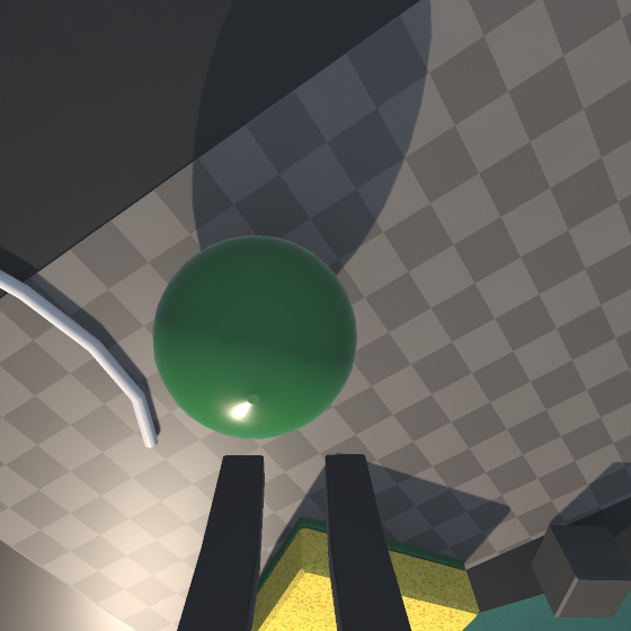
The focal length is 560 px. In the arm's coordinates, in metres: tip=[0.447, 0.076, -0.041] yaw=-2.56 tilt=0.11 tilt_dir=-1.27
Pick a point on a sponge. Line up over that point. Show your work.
Sponge: pixel (309, 594)
Spot straight below the gripper: (291, 397)
Gap right in the image ≈ 0.009 m
Gap up in the image ≈ -0.143 m
Image right, in the arm's axes = (cos(yaw), sin(yaw)) = (cos(-2.56), sin(-2.56)) = (-0.836, -0.549)
Image up, in the arm's axes = (-sin(yaw), cos(yaw)) = (0.549, -0.836)
Move = gap right * image right + gap up * image up = 0.009 * (-0.836, -0.549) + (-0.143) * (0.549, -0.836) = (-0.086, 0.115) m
Goal = tip + move = (0.447, 0.076) + (-0.086, 0.115) = (0.361, 0.191) m
Distance to move = sqrt((-0.086)^2 + 0.115^2) = 0.144 m
Already lined up (within 0.02 m)? 0.144 >= 0.02, so no
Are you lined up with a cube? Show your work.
Cube: pixel (581, 571)
Spot straight below the gripper: (291, 397)
Gap right in the image ≈ 0.142 m
Gap up in the image ≈ -0.137 m
Image right, in the arm's axes = (cos(yaw), sin(yaw)) = (cos(-2.56), sin(-2.56)) = (-0.836, -0.549)
Image up, in the arm's axes = (-sin(yaw), cos(yaw)) = (0.549, -0.836)
Move = gap right * image right + gap up * image up = 0.142 * (-0.836, -0.549) + (-0.137) * (0.549, -0.836) = (-0.194, 0.037) m
Goal = tip + move = (0.447, 0.076) + (-0.194, 0.037) = (0.253, 0.113) m
Distance to move = sqrt((-0.194)^2 + 0.037^2) = 0.197 m
Lined up (within 0.02 m)? 0.197 >= 0.02, so no
